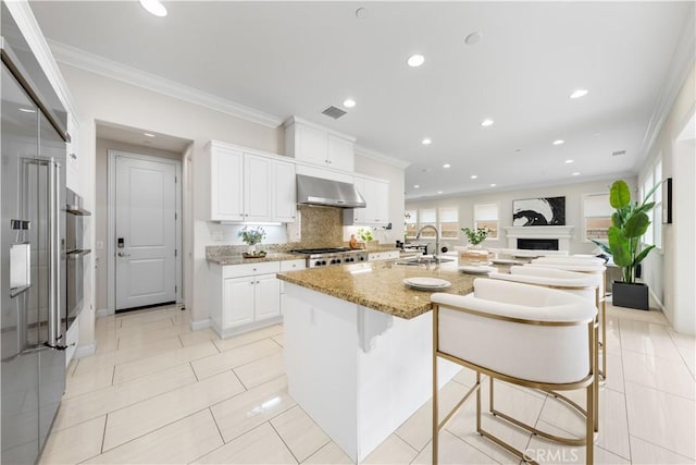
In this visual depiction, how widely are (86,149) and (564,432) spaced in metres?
4.54

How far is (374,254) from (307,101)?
2.75m

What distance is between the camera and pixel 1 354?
3.27ft

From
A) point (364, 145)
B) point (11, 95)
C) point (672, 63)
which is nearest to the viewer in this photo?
point (11, 95)

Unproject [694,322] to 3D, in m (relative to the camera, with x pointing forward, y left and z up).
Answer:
(3.01, -4.03, -1.05)

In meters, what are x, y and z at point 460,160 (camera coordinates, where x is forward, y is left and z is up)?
(6.09, -2.65, 1.69)

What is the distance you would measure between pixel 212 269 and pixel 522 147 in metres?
5.94

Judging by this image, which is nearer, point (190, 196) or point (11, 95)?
point (11, 95)

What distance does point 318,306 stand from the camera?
1.61 metres

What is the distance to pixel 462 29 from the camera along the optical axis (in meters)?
2.17

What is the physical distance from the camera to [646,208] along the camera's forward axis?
3859mm

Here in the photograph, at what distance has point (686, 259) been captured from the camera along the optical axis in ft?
10.0

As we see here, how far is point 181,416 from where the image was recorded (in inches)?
67.5

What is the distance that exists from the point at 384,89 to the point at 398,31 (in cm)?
92

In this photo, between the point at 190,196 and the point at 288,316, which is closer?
the point at 288,316

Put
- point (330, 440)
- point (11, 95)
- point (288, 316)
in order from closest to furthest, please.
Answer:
point (11, 95)
point (330, 440)
point (288, 316)

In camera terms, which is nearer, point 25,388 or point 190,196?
point 25,388

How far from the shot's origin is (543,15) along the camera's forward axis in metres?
2.01

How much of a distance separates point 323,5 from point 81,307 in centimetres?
329

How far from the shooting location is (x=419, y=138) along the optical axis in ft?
15.6

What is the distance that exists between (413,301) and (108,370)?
109 inches

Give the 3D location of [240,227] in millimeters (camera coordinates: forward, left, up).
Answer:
(3621, 1501, 76)

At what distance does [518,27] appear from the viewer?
214 centimetres
